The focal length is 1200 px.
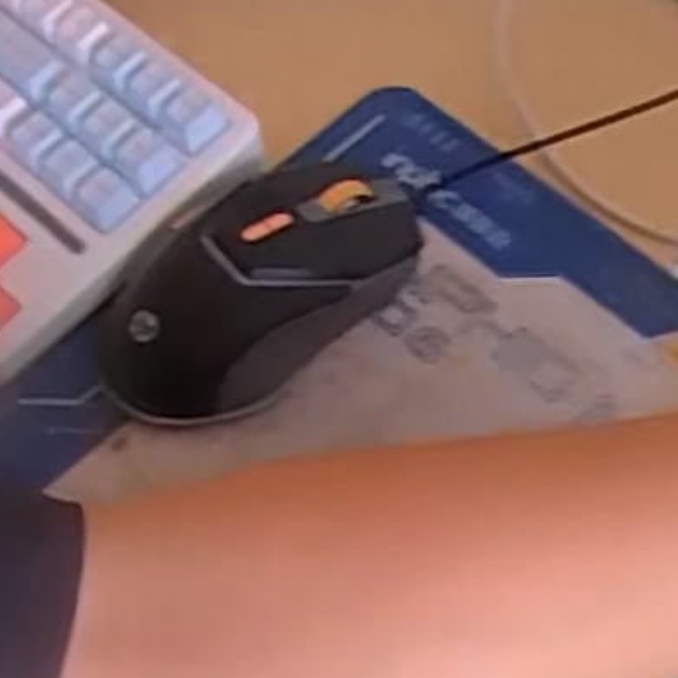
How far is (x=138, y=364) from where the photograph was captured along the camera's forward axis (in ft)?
1.309

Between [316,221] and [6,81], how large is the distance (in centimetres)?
13.5

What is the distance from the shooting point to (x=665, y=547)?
0.889 ft

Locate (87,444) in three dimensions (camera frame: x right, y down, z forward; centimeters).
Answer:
(-8.6, 3.6, 40.4)

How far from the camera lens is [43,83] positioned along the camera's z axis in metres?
0.448

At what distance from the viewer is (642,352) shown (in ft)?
1.344

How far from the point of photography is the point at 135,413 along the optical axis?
1.309ft

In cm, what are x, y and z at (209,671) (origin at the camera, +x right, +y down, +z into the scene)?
(-3.1, 8.0, 27.9)

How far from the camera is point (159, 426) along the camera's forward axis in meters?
0.399

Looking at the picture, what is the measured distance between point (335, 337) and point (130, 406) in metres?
0.072

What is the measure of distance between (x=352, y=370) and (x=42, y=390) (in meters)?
0.107

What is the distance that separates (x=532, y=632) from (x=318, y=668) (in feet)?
0.165

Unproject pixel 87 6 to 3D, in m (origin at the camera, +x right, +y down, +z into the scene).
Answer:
(-0.093, -0.120, 0.456)

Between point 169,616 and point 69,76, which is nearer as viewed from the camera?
point 169,616

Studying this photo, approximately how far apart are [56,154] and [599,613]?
25.9 centimetres

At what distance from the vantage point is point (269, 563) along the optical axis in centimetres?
27.9

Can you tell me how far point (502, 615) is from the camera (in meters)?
0.270

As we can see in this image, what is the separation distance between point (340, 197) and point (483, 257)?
0.058m

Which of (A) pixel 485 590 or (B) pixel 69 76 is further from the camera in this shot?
(B) pixel 69 76

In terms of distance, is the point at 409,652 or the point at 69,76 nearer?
the point at 409,652

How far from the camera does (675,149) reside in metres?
0.499
